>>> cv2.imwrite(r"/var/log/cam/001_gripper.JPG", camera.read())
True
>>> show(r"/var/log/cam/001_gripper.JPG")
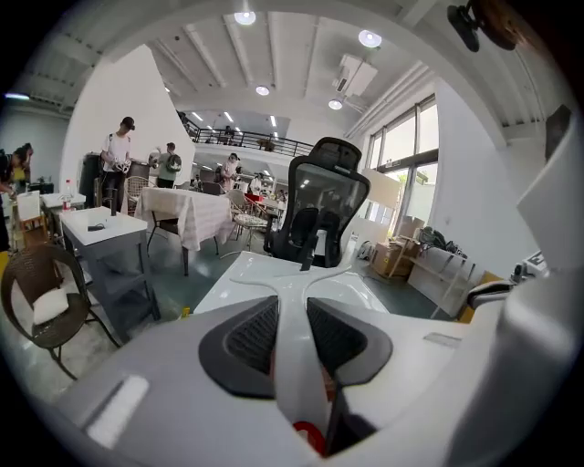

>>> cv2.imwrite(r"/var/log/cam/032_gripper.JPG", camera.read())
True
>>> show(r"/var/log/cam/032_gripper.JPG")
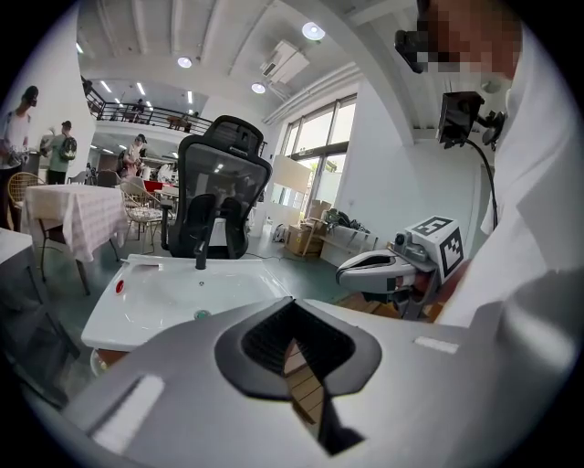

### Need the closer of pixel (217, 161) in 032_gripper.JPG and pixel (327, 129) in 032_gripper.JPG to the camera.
Pixel (217, 161) in 032_gripper.JPG is closest.

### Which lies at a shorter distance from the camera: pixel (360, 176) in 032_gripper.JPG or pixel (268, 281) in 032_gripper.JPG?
Pixel (268, 281) in 032_gripper.JPG is the nearer one.

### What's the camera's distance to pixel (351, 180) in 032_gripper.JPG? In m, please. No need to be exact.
2.6 m or so.

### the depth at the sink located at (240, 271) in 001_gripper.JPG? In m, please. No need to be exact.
Approximately 0.5 m.

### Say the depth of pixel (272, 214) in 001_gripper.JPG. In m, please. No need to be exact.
Its depth is about 1.0 m.

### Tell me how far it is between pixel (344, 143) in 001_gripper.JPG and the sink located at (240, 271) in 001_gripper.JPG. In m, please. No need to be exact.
It comes to 0.8 m.

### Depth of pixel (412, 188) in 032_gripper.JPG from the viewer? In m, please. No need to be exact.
The depth is 1.7 m.

